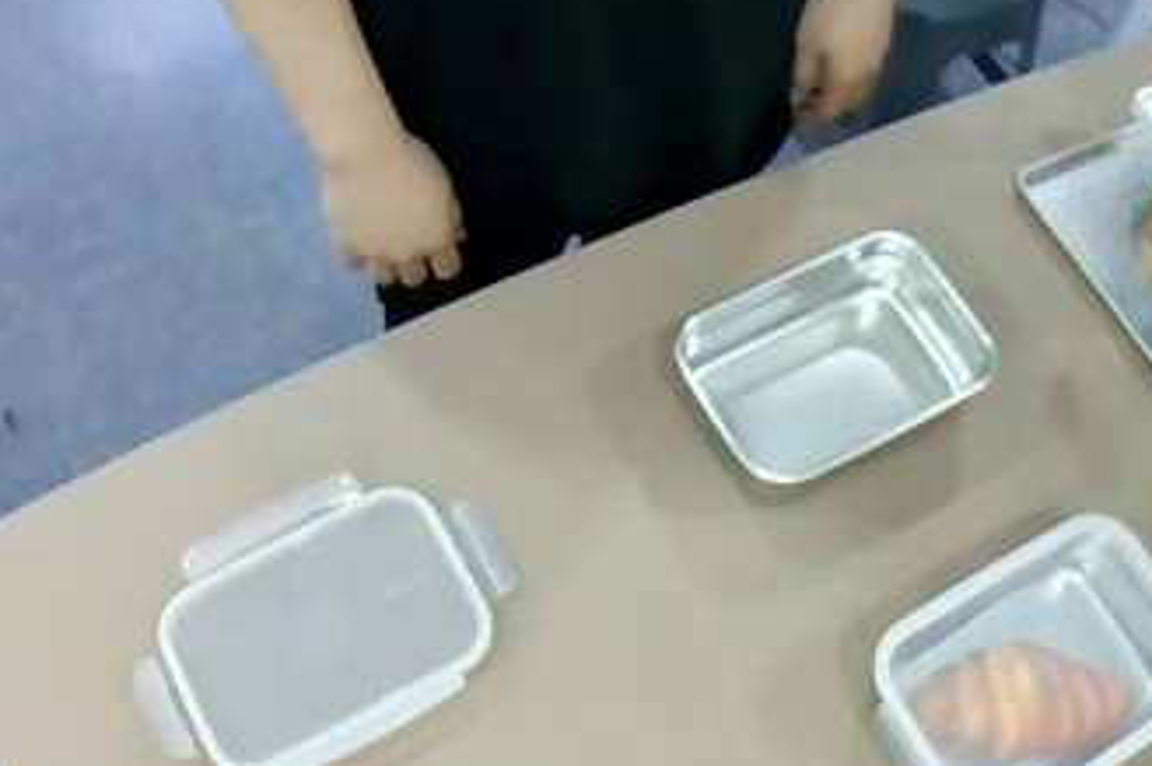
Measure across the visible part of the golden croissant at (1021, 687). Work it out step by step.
Real size ≈ 6.9 cm
Endpoints: (1016, 643), (1029, 758)
Size in pixels = sqrt((1029 - 1016)^2 + (758 - 643)^2) = 116 px
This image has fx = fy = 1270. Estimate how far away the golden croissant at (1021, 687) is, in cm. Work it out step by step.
Depth = focal length * real size / size in pixels = 1270 * 6.9 / 116 = 75.5 cm
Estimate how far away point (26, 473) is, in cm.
172.7
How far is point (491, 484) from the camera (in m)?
0.783
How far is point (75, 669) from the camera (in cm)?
72.5
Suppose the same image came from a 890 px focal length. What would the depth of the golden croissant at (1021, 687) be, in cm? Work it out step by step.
Depth = focal length * real size / size in pixels = 890 * 6.9 / 116 = 52.9 cm
